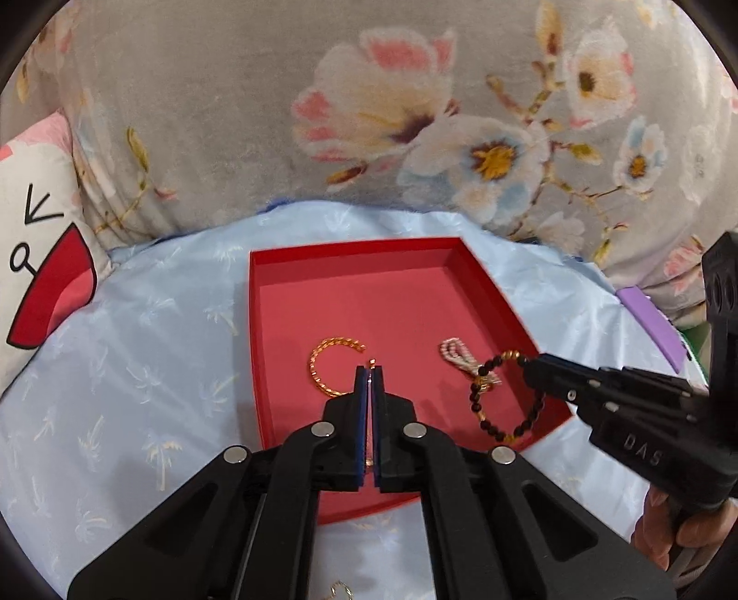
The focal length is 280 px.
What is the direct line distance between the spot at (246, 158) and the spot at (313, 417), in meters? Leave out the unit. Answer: 0.302
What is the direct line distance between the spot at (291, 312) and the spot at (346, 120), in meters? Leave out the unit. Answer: 0.221
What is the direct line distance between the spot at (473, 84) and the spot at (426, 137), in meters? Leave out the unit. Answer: 0.092
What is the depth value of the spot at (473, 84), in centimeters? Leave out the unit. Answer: 23.8
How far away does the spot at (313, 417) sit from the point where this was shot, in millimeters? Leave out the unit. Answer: 209
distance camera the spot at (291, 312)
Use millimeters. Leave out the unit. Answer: 275
